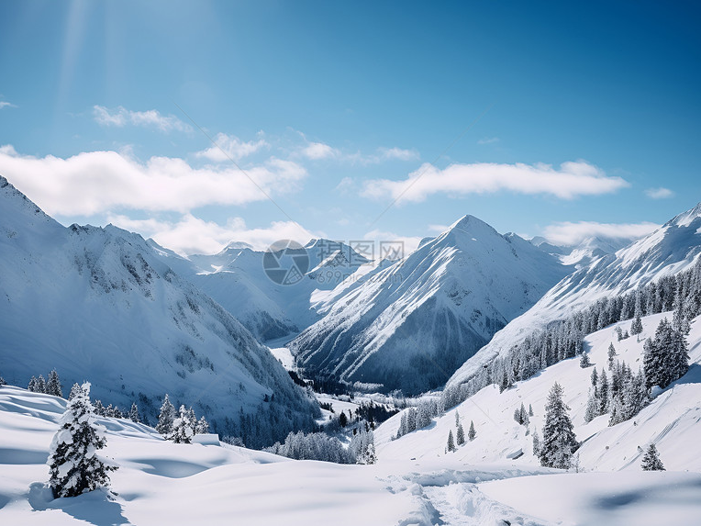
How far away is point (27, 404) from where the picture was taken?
58.7 m

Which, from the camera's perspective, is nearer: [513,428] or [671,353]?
[671,353]

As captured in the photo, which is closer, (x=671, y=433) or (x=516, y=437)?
(x=671, y=433)

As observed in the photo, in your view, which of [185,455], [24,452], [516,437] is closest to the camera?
[24,452]

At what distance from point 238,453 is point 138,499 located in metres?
22.2

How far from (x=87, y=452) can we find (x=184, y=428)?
113ft

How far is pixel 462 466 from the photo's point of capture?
2781 cm

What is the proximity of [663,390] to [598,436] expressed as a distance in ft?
38.6

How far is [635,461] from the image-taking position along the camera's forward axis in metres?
40.6

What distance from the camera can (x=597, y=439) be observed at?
52.1 meters

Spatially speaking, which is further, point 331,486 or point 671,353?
point 671,353

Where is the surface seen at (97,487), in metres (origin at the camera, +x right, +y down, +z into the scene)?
(-13.26, 11.75, 19.13)

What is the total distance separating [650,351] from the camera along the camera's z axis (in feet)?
189

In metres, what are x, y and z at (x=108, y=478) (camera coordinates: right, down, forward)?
(-13.21, 11.73, 19.95)

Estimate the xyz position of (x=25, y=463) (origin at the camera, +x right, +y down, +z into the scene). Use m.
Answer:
(-19.47, 11.94, 21.64)

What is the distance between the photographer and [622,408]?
2128 inches

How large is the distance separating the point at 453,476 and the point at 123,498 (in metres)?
18.3

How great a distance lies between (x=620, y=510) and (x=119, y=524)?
19440 millimetres

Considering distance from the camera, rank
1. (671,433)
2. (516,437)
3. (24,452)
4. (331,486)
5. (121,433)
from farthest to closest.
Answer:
(516,437)
(121,433)
(671,433)
(24,452)
(331,486)

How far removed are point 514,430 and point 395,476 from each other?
210 ft

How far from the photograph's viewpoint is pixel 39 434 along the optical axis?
29.9 m

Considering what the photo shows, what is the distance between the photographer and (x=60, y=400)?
66.3m

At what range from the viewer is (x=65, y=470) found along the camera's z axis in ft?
59.5
